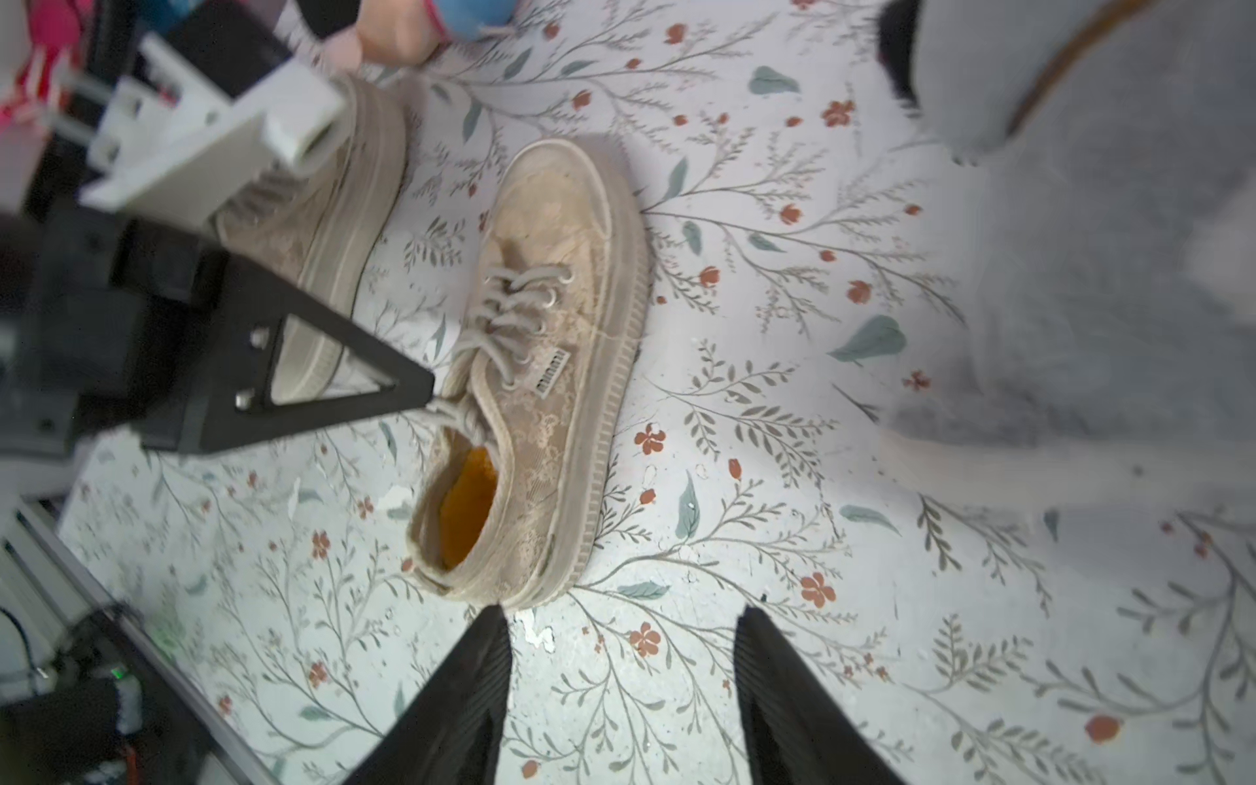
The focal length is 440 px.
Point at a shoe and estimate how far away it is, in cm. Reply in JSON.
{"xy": [525, 410], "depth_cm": 20.5}
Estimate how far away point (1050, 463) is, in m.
0.128
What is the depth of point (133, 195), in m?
0.138
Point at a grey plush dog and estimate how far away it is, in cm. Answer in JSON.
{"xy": [1096, 99], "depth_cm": 12.7}
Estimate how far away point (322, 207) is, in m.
0.322
